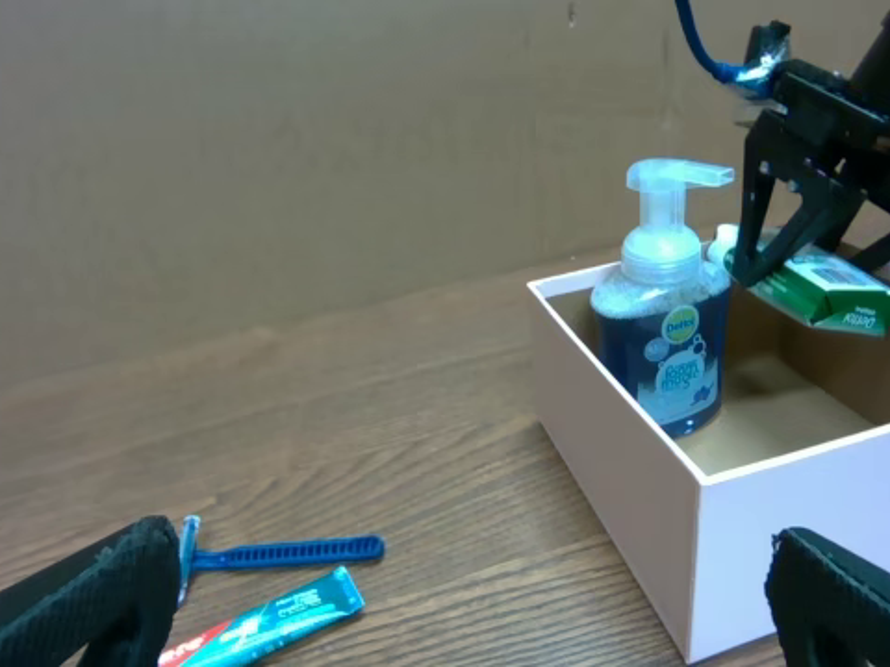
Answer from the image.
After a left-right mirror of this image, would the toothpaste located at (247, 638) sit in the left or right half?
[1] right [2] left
1
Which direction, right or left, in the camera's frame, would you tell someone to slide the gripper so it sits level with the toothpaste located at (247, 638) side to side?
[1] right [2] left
2
